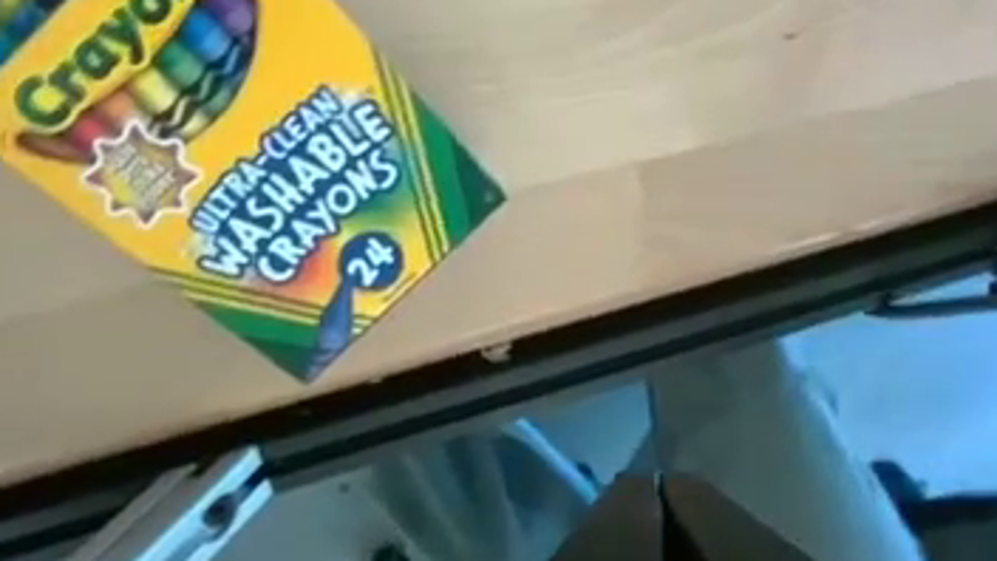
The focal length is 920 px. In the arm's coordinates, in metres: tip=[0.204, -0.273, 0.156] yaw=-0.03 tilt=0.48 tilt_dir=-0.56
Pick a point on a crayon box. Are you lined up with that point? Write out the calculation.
Crayon box: pixel (194, 109)
Spot straight below the gripper: (362, 147)
Gap right in the image ≈ -0.034 m
Gap up in the image ≈ 0.013 m
Image right, in the arm's axes = (cos(yaw), sin(yaw)) = (cos(-0.03), sin(-0.03)) = (1.000, -0.030)
Image up, in the arm's axes = (-sin(yaw), cos(yaw)) = (0.030, 1.000)
Move = gap right × image right + gap up × image up = -0.034 × (1.000, -0.030) + 0.013 × (0.030, 1.000) = (-0.034, 0.014) m
New position = tip + move = (0.204, -0.273) + (-0.034, 0.014) = (0.170, -0.259) m
Length of the move = √((-0.034)² + 0.014²) = 0.037 m
Lined up (within 0.02 m)? 0.037 ≥ 0.02, so no
